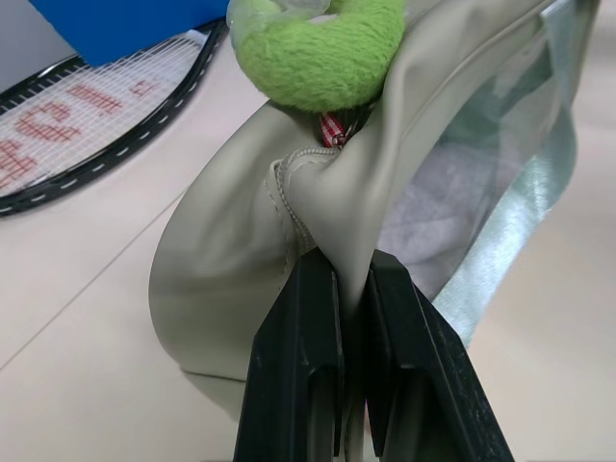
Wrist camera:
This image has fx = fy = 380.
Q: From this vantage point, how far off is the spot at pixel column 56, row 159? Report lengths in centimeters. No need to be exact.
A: 37 centimeters
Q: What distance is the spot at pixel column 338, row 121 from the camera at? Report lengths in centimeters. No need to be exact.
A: 11 centimeters
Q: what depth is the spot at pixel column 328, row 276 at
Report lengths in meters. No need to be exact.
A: 0.07 meters
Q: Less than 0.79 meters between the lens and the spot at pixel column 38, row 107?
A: yes
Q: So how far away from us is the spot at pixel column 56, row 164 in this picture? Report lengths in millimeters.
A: 365 millimeters
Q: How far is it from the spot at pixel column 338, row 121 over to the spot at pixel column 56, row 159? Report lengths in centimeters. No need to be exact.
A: 37 centimeters
